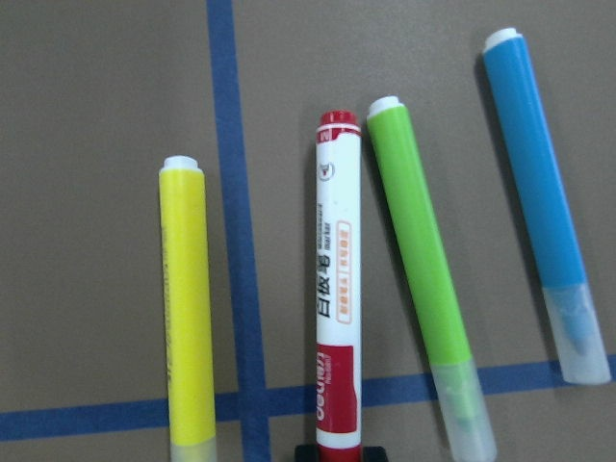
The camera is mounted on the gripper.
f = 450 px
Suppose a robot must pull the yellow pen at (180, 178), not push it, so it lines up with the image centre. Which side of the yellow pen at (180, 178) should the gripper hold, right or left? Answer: Right.
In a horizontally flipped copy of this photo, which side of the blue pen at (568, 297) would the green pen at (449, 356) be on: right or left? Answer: Right.
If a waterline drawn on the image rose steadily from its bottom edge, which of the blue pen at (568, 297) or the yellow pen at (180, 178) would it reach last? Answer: The yellow pen.
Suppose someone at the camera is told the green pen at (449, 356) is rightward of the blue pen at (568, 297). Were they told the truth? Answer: No.
